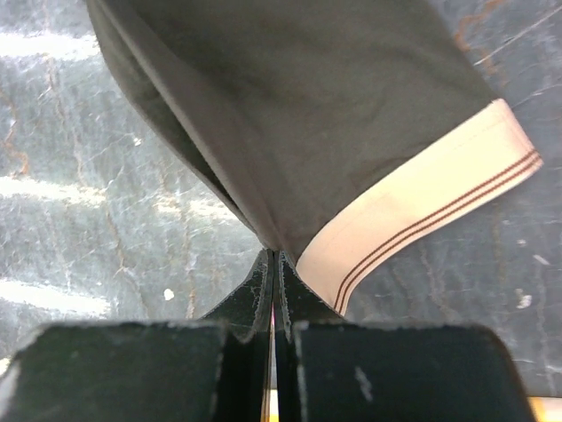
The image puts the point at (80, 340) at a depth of 33mm.
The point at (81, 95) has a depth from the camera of 212mm.
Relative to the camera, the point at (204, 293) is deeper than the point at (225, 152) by 32mm.
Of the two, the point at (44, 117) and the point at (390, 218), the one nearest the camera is the point at (390, 218).
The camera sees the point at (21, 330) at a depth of 253mm.
